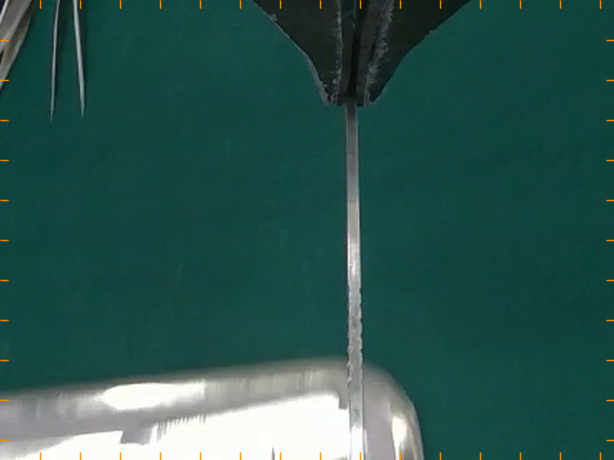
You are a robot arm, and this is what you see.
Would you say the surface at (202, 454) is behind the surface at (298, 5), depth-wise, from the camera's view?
Yes.
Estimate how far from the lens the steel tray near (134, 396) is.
26.5 centimeters.
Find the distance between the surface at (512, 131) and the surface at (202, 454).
20.7 centimeters.
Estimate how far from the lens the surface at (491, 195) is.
26.6 centimeters.
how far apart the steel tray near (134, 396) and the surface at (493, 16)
25.7 centimeters.
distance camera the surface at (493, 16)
28.5 centimeters.
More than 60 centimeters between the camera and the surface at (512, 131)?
No.
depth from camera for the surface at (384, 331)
25.9 centimeters.
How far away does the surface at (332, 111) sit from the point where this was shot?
28.3 centimeters.
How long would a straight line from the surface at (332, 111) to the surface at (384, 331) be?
11.0 centimeters.
